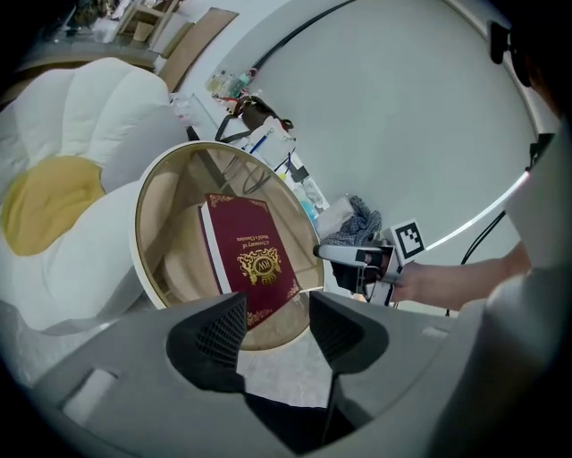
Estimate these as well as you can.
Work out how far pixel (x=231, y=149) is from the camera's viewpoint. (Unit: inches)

16.7 inches

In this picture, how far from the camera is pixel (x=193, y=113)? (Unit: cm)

54.6 centimetres

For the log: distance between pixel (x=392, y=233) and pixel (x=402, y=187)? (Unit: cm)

69.8 centimetres

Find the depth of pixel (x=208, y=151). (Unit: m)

0.364 metres

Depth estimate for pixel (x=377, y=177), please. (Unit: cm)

65.9 centimetres

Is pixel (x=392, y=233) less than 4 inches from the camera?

No

